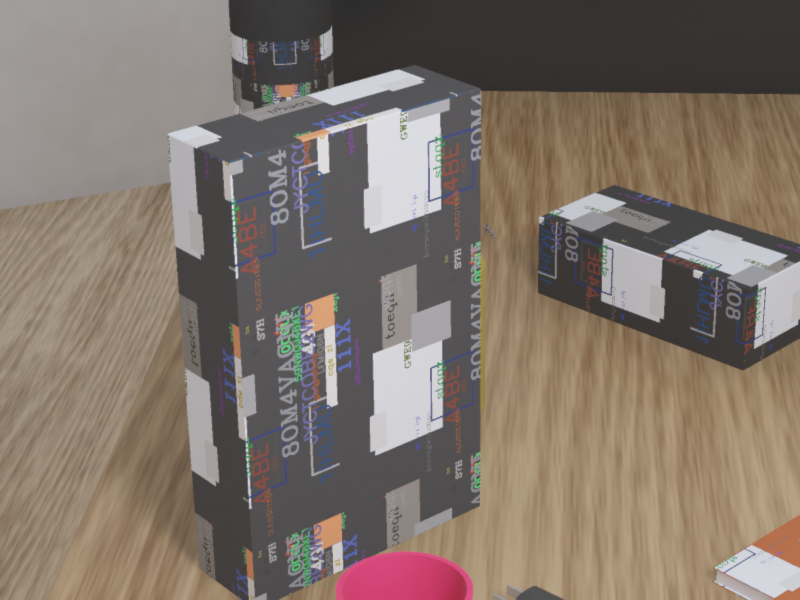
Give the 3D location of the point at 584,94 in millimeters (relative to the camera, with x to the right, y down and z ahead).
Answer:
(188, -210, 1941)

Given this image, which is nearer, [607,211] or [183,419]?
[183,419]

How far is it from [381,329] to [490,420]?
234 millimetres

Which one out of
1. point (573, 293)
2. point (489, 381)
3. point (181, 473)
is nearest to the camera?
point (181, 473)

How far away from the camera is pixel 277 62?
5.286 feet

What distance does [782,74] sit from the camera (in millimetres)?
1923

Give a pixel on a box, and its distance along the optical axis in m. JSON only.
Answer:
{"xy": [673, 274], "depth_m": 1.400}

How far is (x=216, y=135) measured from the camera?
103.3 cm

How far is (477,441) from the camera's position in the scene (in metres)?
1.195

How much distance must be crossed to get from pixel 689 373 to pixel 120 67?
8.628 feet

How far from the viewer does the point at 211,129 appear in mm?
1042

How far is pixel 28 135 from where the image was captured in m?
3.820

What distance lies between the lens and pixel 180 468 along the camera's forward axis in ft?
4.161

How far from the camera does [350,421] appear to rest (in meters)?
1.116

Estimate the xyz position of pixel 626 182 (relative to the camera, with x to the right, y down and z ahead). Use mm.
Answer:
(205, -106, 1720)

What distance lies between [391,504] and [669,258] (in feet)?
1.155

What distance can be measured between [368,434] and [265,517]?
0.267ft
